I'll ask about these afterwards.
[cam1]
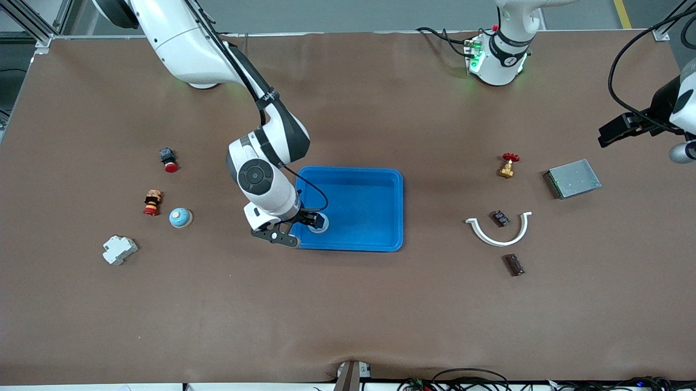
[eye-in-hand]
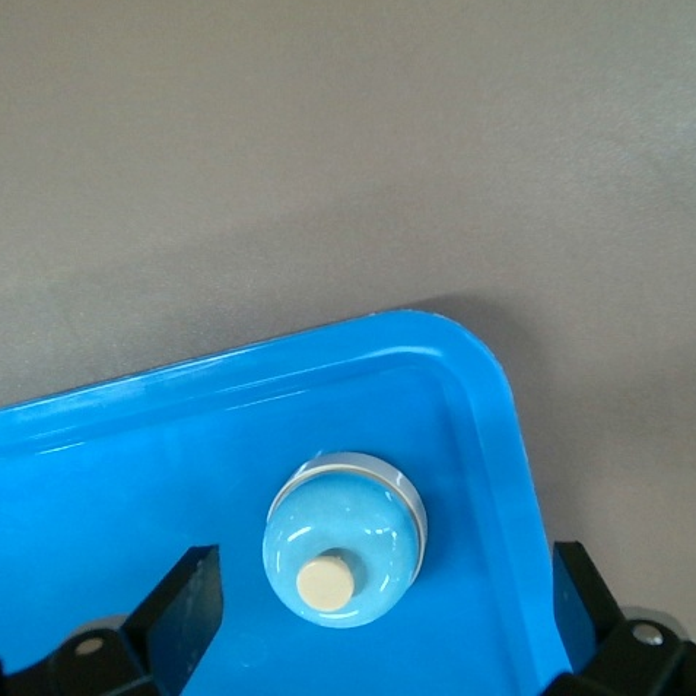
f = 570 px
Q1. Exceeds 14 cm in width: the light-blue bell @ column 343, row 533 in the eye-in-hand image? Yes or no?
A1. no

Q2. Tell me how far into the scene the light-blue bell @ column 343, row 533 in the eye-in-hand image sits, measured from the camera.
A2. 19.7 cm, roughly.

